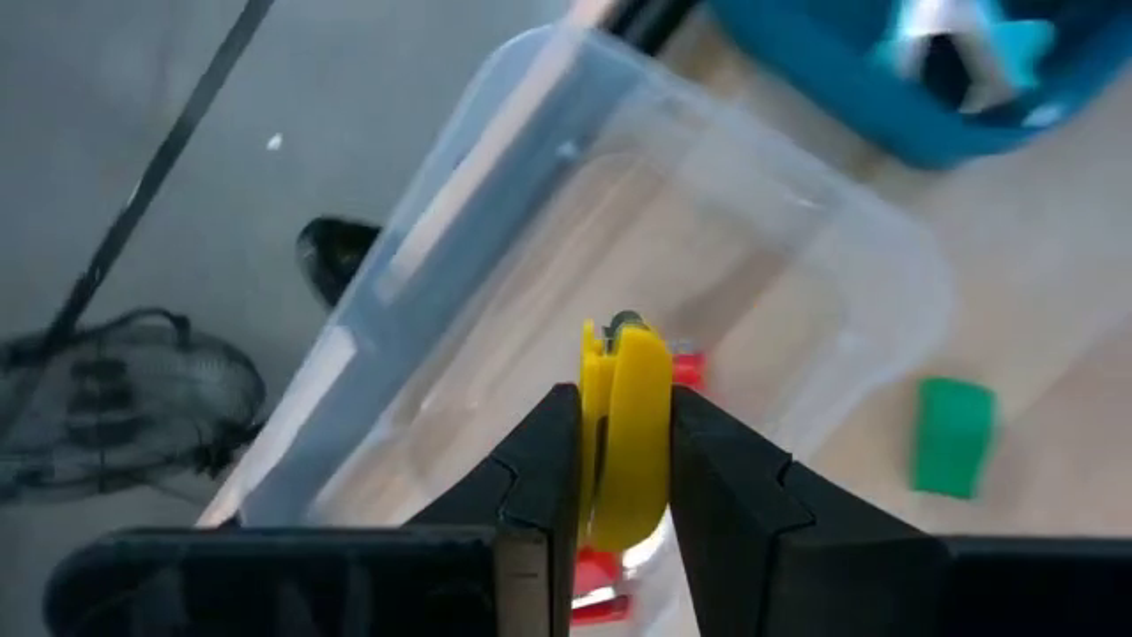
Q: How much does the green block measure along its longest side?
A: 3.7 cm.
